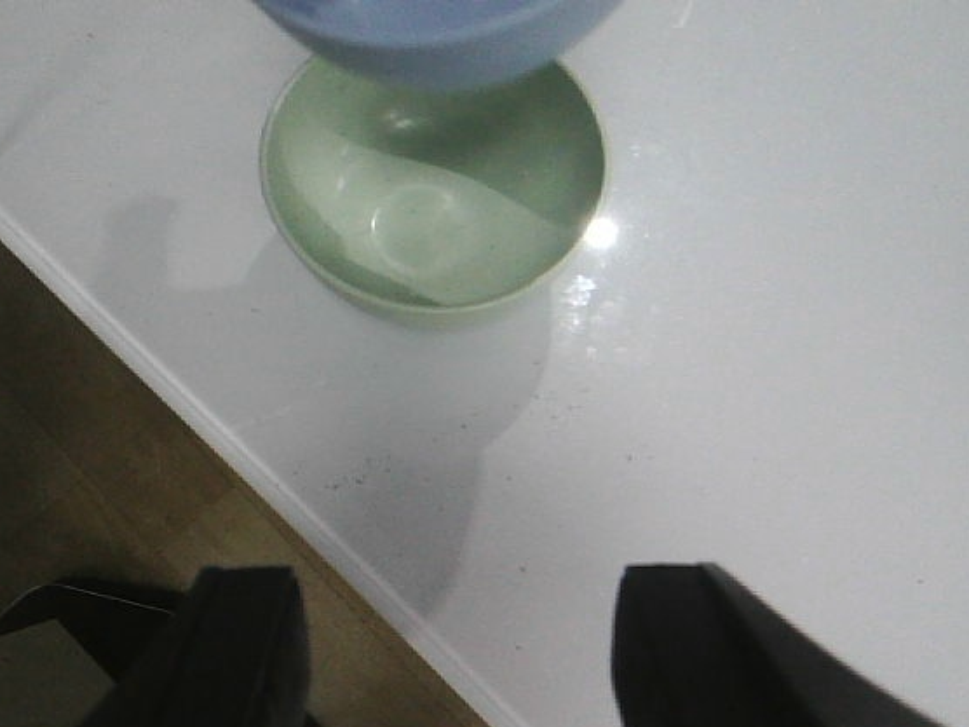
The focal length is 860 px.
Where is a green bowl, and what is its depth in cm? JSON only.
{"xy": [424, 201], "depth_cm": 37.4}
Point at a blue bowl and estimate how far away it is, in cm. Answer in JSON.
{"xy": [433, 44], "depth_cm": 22.4}
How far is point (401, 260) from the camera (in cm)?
36.8
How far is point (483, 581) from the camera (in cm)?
33.6
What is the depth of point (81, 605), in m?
0.970
